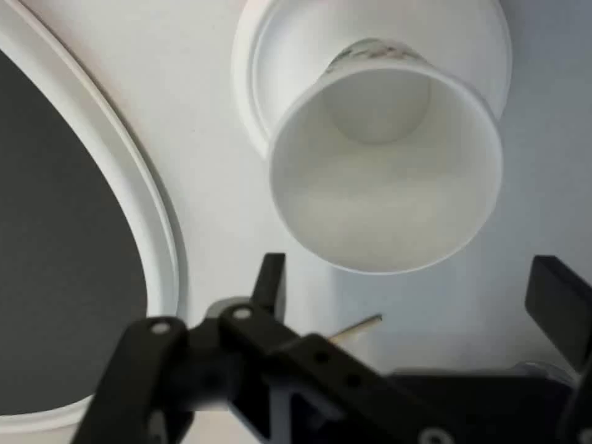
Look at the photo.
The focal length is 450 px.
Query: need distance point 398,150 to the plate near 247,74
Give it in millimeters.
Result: roughly 99 millimeters
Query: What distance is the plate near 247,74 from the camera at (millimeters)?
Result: The plate near 247,74 sits about 256 millimeters away.
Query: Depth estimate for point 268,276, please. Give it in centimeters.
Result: It's 13.8 centimeters away.
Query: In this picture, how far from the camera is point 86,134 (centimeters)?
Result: Somewhere near 26.2 centimeters.
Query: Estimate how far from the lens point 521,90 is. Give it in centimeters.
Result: Looks like 25.2 centimeters.
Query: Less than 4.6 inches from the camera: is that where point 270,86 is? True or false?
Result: False
